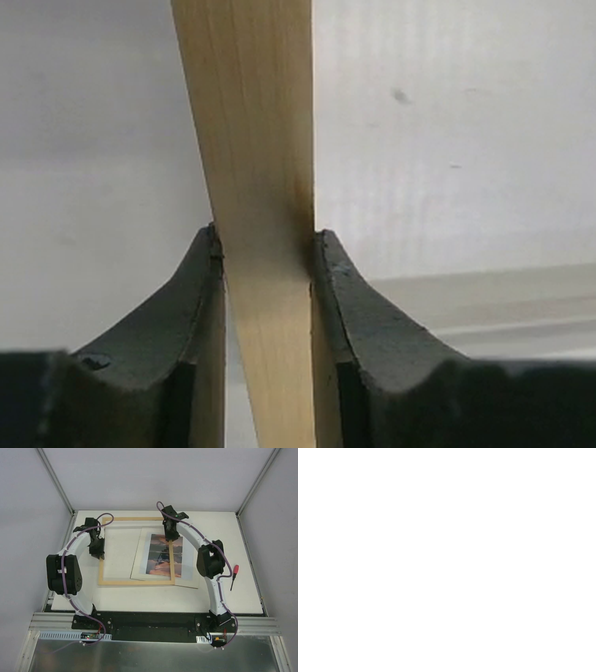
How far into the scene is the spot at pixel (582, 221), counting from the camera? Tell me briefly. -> The depth of the spot at pixel (582, 221) is 24 centimetres.
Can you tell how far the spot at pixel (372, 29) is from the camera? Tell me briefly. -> From where the picture was taken, the spot at pixel (372, 29) is about 18 centimetres away.
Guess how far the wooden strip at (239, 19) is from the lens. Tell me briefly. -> In camera coordinates, the wooden strip at (239, 19) has a depth of 10 centimetres.
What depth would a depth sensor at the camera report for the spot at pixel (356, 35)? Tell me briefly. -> From the lens, the spot at pixel (356, 35) is about 18 centimetres away.
